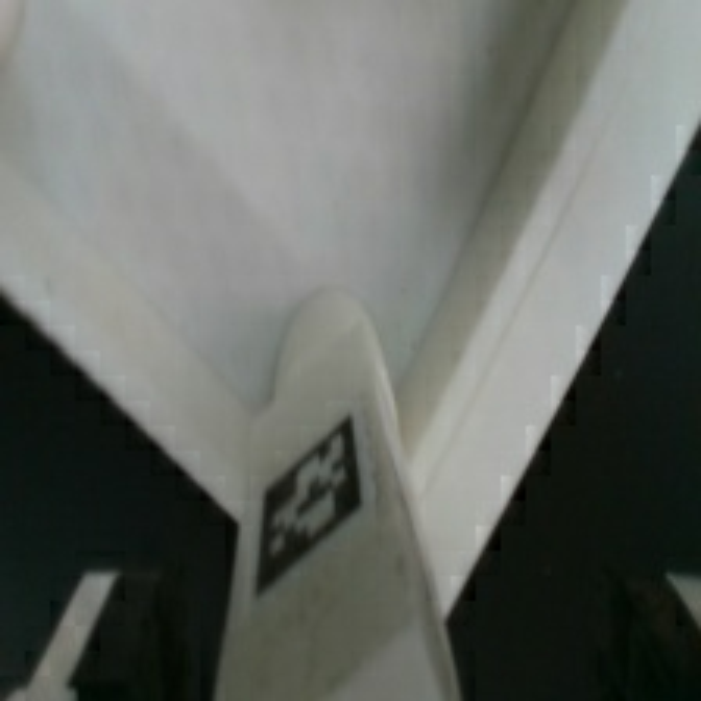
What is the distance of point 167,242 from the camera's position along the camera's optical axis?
14.1cm

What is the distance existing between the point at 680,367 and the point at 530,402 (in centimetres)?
7.6

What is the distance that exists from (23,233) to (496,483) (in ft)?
0.410

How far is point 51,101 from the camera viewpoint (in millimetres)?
130

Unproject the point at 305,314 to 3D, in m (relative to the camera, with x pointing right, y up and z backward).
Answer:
(-0.015, 0.005, -0.145)

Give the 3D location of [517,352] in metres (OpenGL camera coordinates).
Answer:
(0.043, -0.001, -0.131)

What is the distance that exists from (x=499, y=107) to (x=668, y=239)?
0.213 ft

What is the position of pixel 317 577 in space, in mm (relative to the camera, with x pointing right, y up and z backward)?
(-6, -21, -79)

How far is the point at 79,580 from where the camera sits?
16.0 centimetres

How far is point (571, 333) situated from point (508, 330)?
0.67 inches

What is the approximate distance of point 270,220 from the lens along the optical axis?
143 mm

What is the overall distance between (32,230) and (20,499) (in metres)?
0.058

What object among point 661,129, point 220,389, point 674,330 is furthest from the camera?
point 674,330

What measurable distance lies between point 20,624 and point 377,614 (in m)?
0.149

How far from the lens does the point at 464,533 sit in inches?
5.51

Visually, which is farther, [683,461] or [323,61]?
[683,461]

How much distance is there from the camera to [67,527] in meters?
0.156

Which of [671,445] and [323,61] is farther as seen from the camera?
[671,445]

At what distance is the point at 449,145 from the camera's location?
0.477 ft

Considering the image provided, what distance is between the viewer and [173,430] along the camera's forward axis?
124 millimetres

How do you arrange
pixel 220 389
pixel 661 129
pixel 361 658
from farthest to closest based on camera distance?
pixel 220 389
pixel 661 129
pixel 361 658

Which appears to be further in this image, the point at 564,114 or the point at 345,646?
the point at 564,114

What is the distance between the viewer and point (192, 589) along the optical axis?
0.546 feet
